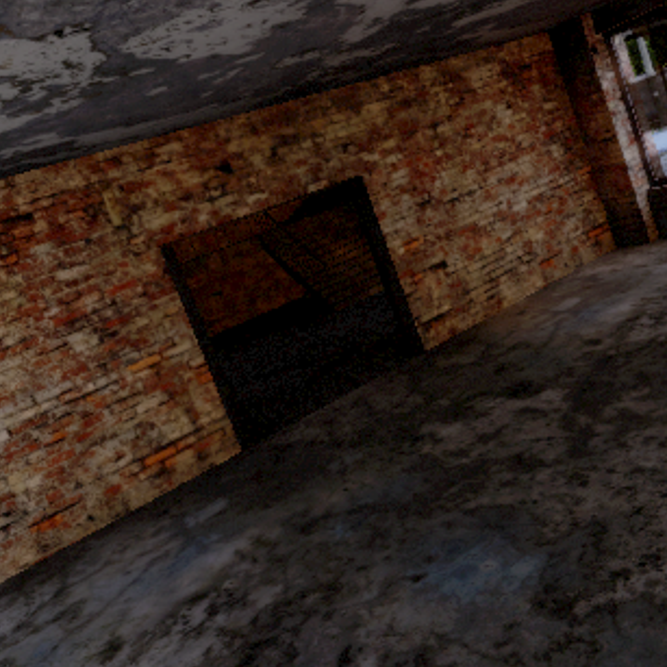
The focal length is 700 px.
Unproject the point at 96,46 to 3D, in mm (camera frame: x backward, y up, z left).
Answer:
(-3518, 1470, 1184)

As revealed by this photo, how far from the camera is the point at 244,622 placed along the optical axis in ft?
13.8

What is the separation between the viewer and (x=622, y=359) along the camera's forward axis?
564 cm

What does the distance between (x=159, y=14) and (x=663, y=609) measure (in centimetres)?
354

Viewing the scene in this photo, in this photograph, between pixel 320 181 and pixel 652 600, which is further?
pixel 320 181

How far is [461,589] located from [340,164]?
5.18m

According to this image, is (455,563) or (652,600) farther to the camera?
(455,563)

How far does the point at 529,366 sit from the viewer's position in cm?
637

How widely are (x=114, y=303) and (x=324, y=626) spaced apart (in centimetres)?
392

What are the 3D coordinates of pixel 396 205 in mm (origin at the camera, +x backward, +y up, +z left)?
(-7994, 1537, -765)

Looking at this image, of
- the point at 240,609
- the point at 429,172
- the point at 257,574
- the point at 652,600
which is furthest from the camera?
the point at 429,172

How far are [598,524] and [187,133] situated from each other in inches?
208

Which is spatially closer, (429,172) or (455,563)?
(455,563)

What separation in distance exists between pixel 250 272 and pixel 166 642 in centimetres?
1281

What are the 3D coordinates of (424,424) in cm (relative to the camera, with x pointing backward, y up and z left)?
(-600, -75, -81)

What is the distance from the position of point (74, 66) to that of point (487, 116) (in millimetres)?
6053

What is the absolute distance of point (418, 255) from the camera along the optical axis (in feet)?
26.7

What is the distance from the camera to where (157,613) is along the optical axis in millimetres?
4744

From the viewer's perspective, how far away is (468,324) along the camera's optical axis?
847 cm

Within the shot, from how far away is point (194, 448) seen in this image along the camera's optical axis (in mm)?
7063

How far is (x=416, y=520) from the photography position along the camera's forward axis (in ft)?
14.8

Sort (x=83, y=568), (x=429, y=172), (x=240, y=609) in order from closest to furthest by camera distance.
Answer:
(x=240, y=609) < (x=83, y=568) < (x=429, y=172)

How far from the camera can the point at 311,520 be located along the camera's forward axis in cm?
513
